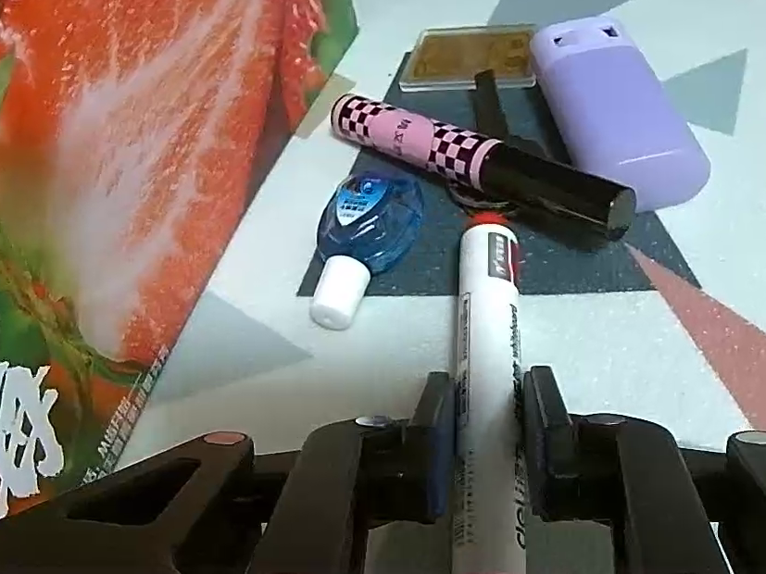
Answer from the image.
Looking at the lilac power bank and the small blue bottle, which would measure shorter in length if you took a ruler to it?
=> small blue bottle
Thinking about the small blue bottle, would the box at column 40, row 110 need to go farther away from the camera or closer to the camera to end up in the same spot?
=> farther
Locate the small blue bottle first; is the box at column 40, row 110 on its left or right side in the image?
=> left
